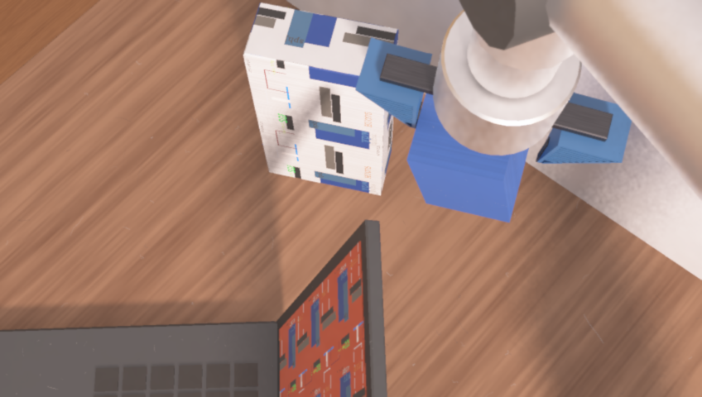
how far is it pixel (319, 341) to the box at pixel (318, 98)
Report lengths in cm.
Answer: 15.2 cm
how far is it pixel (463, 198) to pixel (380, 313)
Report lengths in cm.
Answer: 13.3 cm
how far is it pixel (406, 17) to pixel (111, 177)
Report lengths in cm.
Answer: 25.2 cm
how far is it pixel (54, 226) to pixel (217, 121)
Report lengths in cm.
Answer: 14.5 cm
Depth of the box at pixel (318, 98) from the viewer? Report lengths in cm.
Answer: 60.2 cm
